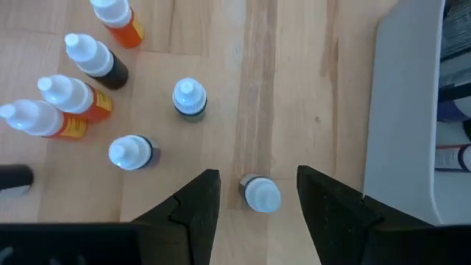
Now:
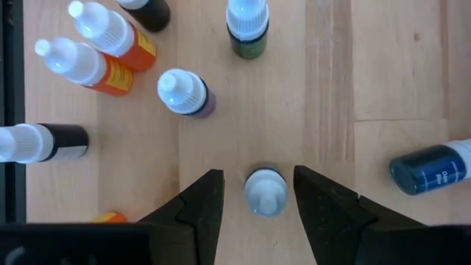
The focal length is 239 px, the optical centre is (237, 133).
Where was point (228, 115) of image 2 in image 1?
[170, 166]
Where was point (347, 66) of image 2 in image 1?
[267, 135]
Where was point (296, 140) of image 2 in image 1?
[224, 191]
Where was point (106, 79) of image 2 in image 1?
[62, 130]
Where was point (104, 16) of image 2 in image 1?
[69, 88]
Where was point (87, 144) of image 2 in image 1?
[31, 183]
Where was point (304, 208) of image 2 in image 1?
on the gripper
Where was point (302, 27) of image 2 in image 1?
[236, 102]
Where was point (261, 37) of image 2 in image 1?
[201, 112]
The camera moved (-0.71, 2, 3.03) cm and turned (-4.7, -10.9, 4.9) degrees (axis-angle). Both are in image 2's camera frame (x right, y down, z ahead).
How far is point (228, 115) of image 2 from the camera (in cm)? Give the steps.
In image 1: (170, 166)
Lens distortion: small
Corrected for the turn = (170, 166) rotated by (4.7, 10.9, -4.9) degrees = (220, 149)
Parallax in y = 149 - 115 = 34 px
Pixels from centre = 149 - 133 = 16 px
Depth = (focal length * move down - pixels from centre * move ahead) / parallax = (239 * 2 - 16 * 3.03) / 34 = (478 - 48.48) / 34 = 429.52 / 34 = 12.6 cm
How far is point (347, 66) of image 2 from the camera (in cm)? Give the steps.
In image 1: (267, 135)
Lens distortion: small
Corrected for the turn = (267, 135) rotated by (4.7, 10.9, -4.9) degrees = (314, 110)
Parallax in y = 110 - 66 = 44 px
Pixels from centre = 110 - 133 = -23 px
Depth = (focal length * move down - pixels from centre * move ahead) / parallax = (239 * 2 - (-23) * 3.03) / 44 = (478 - (-69.69)) / 44 = 547.69 / 44 = 12.4 cm
